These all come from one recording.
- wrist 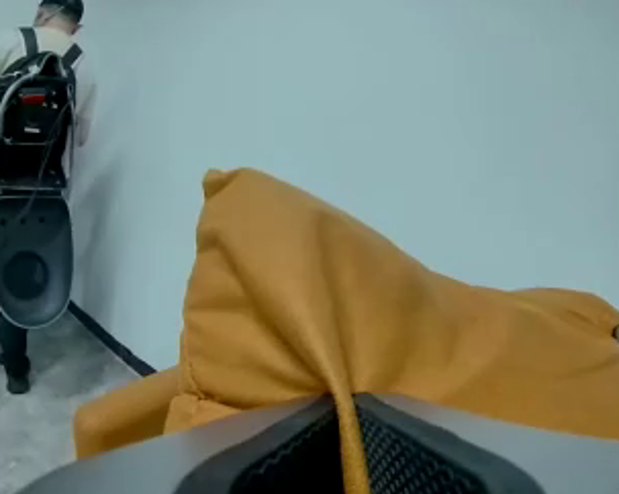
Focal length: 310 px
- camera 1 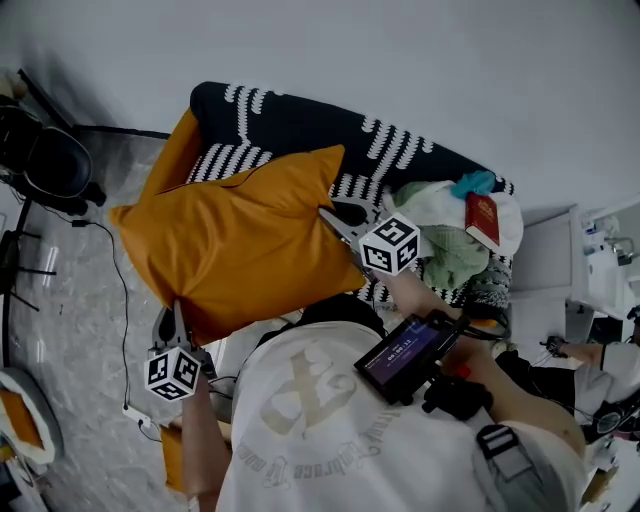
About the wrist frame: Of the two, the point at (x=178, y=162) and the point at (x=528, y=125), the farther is the point at (x=178, y=162).
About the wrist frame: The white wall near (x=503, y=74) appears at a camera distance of 77.4 cm.
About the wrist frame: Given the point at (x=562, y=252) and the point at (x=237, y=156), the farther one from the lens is the point at (x=237, y=156).
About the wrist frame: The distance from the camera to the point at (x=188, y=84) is 125.6 cm.
